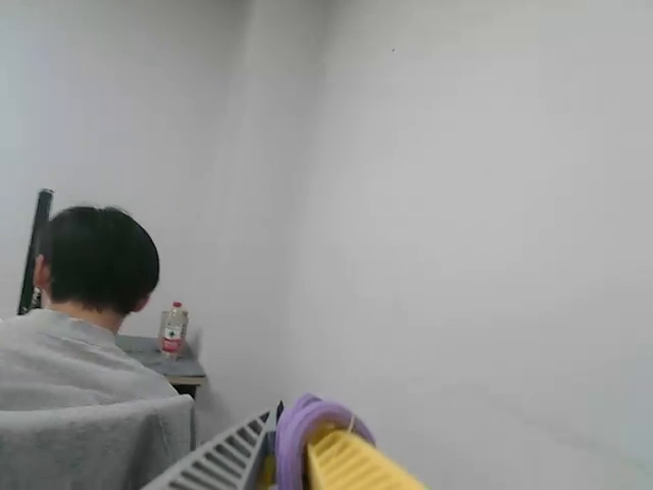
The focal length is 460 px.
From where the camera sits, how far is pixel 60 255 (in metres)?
0.65

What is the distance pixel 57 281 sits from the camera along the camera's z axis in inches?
25.50
